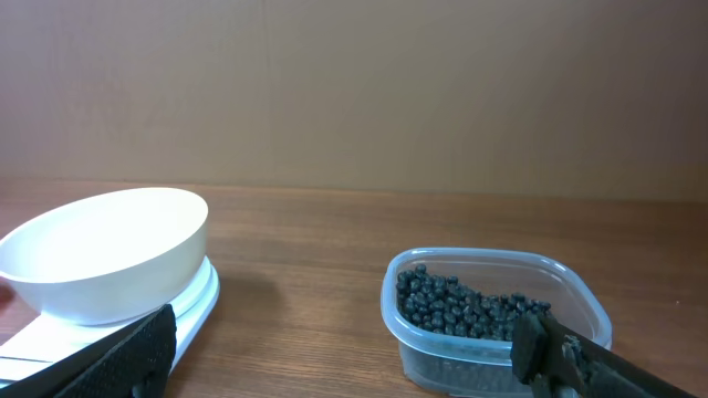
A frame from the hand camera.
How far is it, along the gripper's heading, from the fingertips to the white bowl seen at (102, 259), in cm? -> Something like 23.6 centimeters.
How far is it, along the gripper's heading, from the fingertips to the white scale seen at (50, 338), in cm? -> Something like 15.5 centimeters.
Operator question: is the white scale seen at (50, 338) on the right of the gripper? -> No.
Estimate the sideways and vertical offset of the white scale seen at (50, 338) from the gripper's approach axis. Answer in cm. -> The gripper should go 26.0 centimeters left and 16.7 centimeters down.
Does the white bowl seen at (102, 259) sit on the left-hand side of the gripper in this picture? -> Yes.
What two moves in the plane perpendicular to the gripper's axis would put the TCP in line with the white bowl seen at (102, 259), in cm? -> Aligning the claw with the white bowl seen at (102, 259) in the gripper frame takes 25.9 centimeters left and 14.0 centimeters down.
